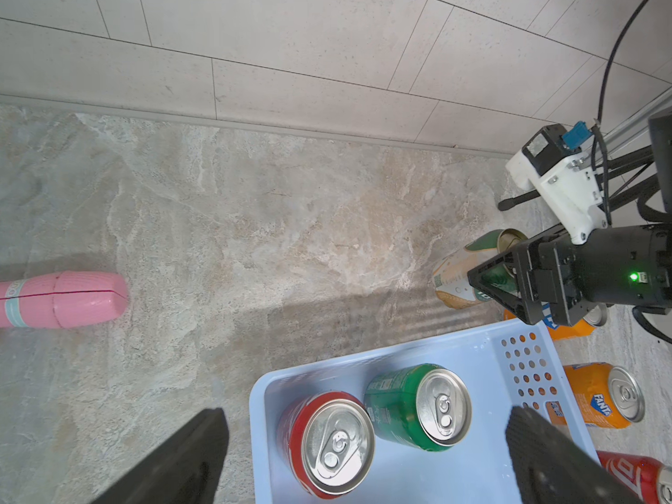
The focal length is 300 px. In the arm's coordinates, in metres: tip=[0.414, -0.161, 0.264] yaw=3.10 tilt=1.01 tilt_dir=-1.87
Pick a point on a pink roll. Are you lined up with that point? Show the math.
Pink roll: at (68, 298)
Going straight down, the gripper lands at: (291, 418)
Error right in the image ≈ -0.176 m
Error up in the image ≈ 0.080 m
Image right, in the arm's axes = (cos(yaw), sin(yaw)) = (cos(3.10), sin(3.10)) = (-0.999, 0.042)
Image up, in the arm's axes = (-sin(yaw), cos(yaw)) = (-0.042, -0.999)
Move = error right · image right + error up · image up = -0.176 · (-0.999, 0.042) + 0.080 · (-0.042, -0.999) = (0.172, -0.087) m
Goal = tip + move = (0.414, -0.161) + (0.172, -0.087) = (0.586, -0.248) m
Distance to move = √(0.172² + (-0.087)²) = 0.193 m
Lined up (within 0.02 m)? 0.193 ≥ 0.02, so no
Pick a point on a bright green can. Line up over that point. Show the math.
Bright green can: at (419, 404)
Going straight down, the gripper lands at: (291, 418)
Error right in the image ≈ 0.096 m
Error up in the image ≈ 0.009 m
Image right, in the arm's axes = (cos(yaw), sin(yaw)) = (cos(3.10), sin(3.10)) = (-0.999, 0.042)
Image up, in the arm's axes = (-sin(yaw), cos(yaw)) = (-0.042, -0.999)
Move = error right · image right + error up · image up = 0.096 · (-0.999, 0.042) + 0.009 · (-0.042, -0.999) = (-0.096, -0.005) m
Goal = tip + move = (0.414, -0.161) + (-0.096, -0.005) = (0.318, -0.166) m
Distance to move = √((-0.096)² + (-0.005)²) = 0.096 m
Lined up to begin with (within 0.02 m)? 0.096 ≥ 0.02, so no
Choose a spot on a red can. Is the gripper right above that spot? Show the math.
Red can: at (325, 425)
Going straight down, the gripper lands at: (291, 418)
Error right in the image ≈ 0.021 m
Error up in the image ≈ -0.004 m
Image right, in the arm's axes = (cos(yaw), sin(yaw)) = (cos(3.10), sin(3.10)) = (-0.999, 0.042)
Image up, in the arm's axes = (-sin(yaw), cos(yaw)) = (-0.042, -0.999)
Move = error right · image right + error up · image up = 0.021 · (-0.999, 0.042) + (-0.004) · (-0.042, -0.999) = (-0.021, 0.005) m
Goal = tip + move = (0.414, -0.161) + (-0.021, 0.005) = (0.393, -0.156) m
Distance to move = √((-0.021)² + 0.005²) = 0.022 m
Lined up (within 0.02 m)? 0.022 ≥ 0.02, so no
